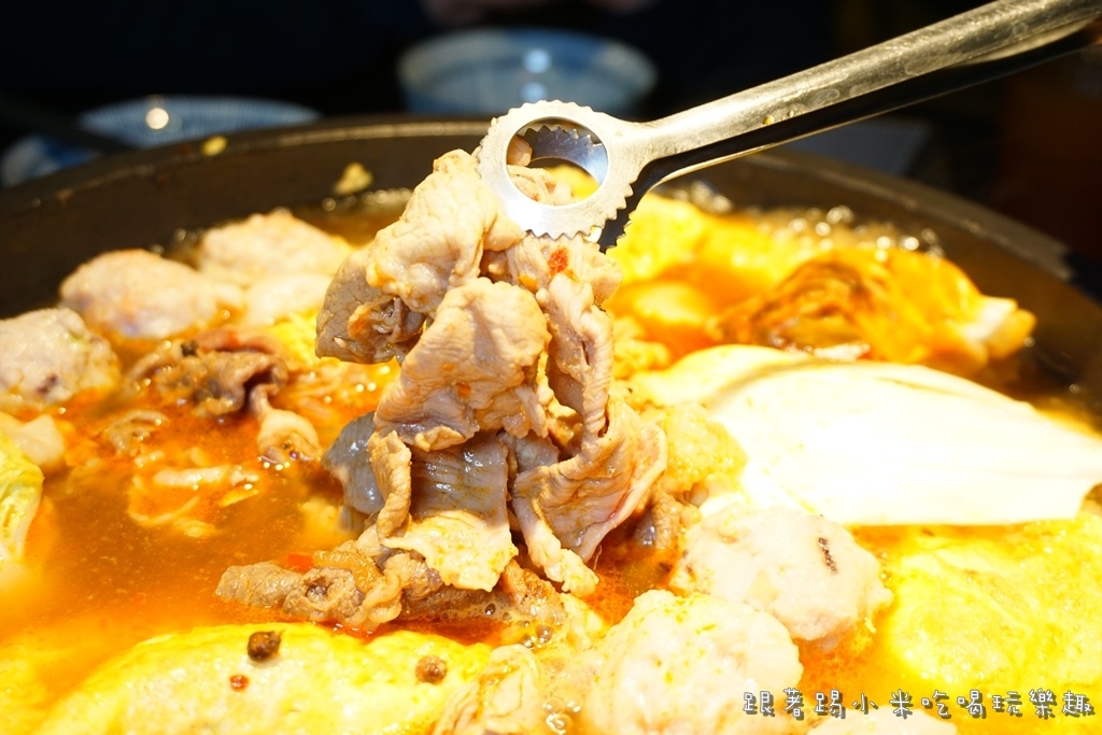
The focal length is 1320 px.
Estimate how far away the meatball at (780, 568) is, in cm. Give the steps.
Edge pixels: (691, 526), (885, 605)
Real size: about 4.6 cm
Apparent size = sqrt((885 - 691)^2 + (605 - 526)^2) = 209 px
Distance from the camera = focal length * real size / apparent size = 1320 * 4.6 / 209 = 29.1 cm
